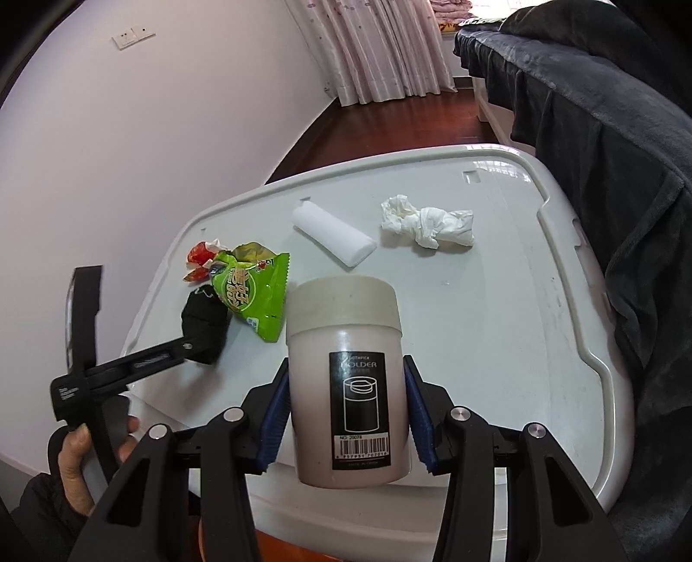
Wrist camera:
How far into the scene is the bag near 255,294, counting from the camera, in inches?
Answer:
That's 9.1 in.
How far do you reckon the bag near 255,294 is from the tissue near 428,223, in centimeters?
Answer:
It comes to 16.6 cm.
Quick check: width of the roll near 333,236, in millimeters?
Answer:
It measures about 34 mm.
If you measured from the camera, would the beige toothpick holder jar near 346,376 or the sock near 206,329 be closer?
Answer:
That would be the beige toothpick holder jar.
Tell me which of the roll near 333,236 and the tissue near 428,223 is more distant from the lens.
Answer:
I'd go with the roll.
